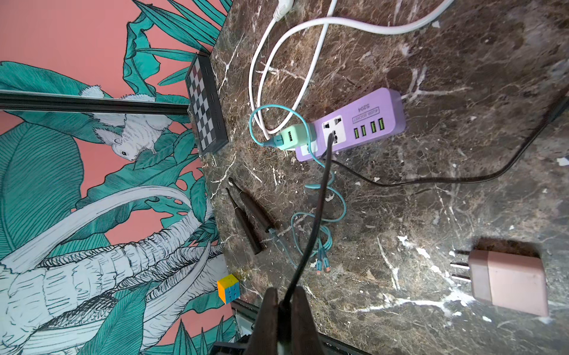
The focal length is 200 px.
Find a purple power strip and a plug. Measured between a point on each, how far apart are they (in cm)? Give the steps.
Purple power strip: at (370, 119), depth ≈ 23.8 cm
Plug: at (506, 279), depth ≈ 17.5 cm
Offset across the image ≈ 17.6 cm
Depth offset = 23.8 - 17.5 = 6.3 cm
Total distance = √(offset across the image² + depth offset²) = √(17.6² + 6.3²) = 18.7 cm
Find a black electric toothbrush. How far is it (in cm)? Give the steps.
Pixel: (240, 215)
Opposite edges: (226, 188), (259, 252)
Span in pixels = √((259 - 226)² + (252 - 188)²) = 72 px
Actual span ≈ 21.0 cm
Distance = focal length × actual span / span in pixels = 200 × 21.0 / 72 = 58.3 cm
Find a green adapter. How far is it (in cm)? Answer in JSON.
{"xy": [295, 138], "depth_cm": 27.0}
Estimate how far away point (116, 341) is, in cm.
56.6
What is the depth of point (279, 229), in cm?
46.0
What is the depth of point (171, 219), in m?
0.718
